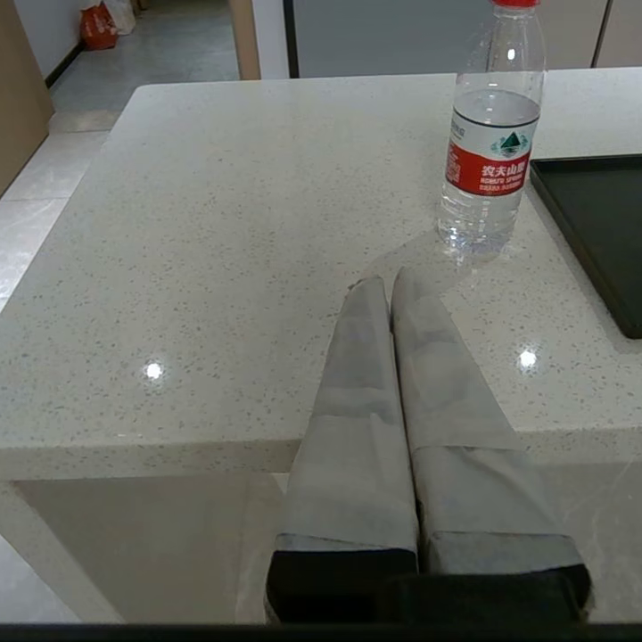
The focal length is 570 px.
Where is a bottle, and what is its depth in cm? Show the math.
Location: (491, 143)
Edges: (450, 125), (533, 137)
Size in the image = sqrt((533 - 450)**2 + (137 - 125)**2) = 84 px
Physical size ~ 6.1 cm
Depth = focal length * physical size / size in the image = 570 * 6.1 / 84 = 41.4 cm
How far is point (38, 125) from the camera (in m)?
2.94
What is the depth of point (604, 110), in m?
0.68
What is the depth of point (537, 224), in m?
0.52
